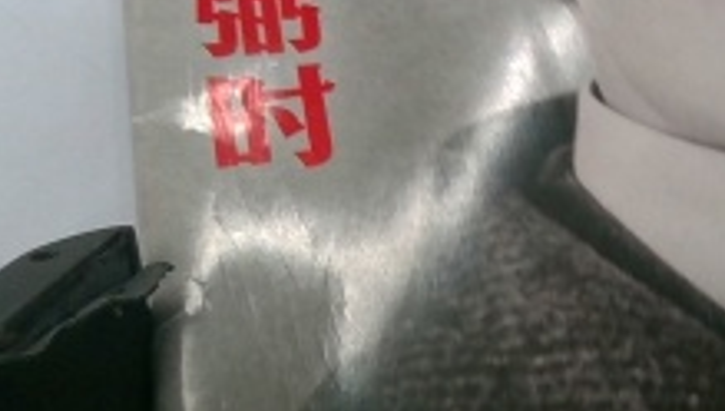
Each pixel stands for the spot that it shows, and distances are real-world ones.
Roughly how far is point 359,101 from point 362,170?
1.1 centimetres

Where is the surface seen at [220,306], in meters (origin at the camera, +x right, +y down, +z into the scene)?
(-0.017, 0.013, 0.092)

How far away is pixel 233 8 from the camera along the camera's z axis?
0.364ft

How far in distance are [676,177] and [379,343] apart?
0.048m

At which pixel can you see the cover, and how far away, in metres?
[508,200], 0.096 metres

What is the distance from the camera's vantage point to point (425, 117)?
0.102m

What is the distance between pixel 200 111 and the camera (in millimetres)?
104

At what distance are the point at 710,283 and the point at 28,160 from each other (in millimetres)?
101

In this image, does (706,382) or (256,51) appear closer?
(706,382)

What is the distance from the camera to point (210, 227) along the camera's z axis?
0.097 metres

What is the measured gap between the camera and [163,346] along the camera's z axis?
0.293 ft

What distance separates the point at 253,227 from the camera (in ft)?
0.317

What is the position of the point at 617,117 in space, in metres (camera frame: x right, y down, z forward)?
(0.037, -0.013, 0.101)

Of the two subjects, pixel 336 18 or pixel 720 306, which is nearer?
pixel 720 306

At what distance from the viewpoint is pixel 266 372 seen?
0.088 metres

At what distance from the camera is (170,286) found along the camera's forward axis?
0.092 m
